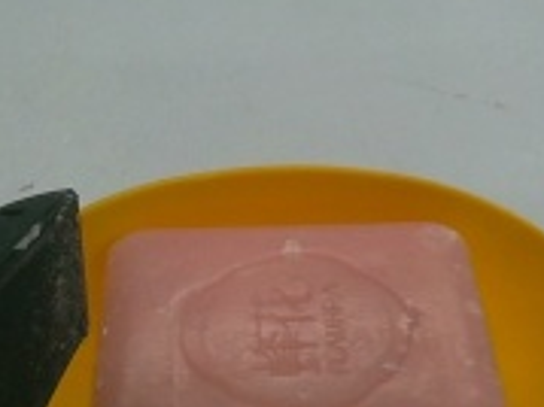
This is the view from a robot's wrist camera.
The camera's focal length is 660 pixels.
> Compute the depth of the pink rectangular soap bar at column 299, row 353 in camera coordinates. In mm, please.
122
> From the camera's viewpoint, is the point at column 126, row 353 closer in than the point at column 354, row 223? Write 1 for yes and 0 for no.
1
> Which one's further back, the point at column 414, row 113 or the orange dish at column 542, row 283?
point at column 414, row 113
> Could you estimate how far the point at column 448, row 159 is from the camera? In mm, please.
217
> Distance, the orange dish at column 542, row 283 to the pink rectangular soap bar at column 299, row 353? In mm, please.
57
> Let me check the distance from the point at column 354, row 223 to the point at column 126, row 353. In mm, please.
57
> Work out how far the point at column 414, row 113 is from the point at column 448, row 159. In mm, please.
21
> Determine the distance from the point at column 168, row 235 to the point at column 302, row 189. In mm, please.
31
